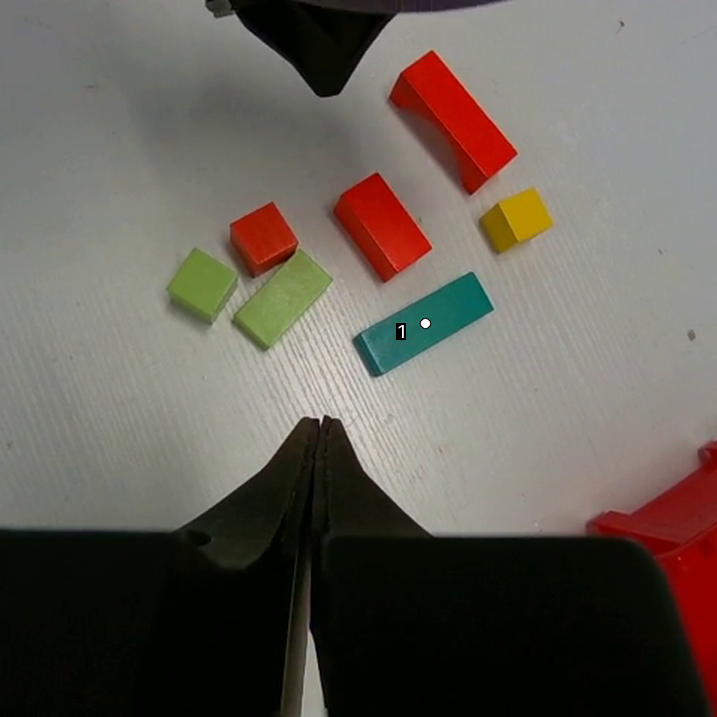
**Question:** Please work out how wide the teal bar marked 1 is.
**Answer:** I'd say 2.6 cm.

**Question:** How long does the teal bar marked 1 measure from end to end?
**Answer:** Roughly 7.8 cm at its longest.

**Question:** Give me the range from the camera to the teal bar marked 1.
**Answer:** It's about 31.5 cm away.

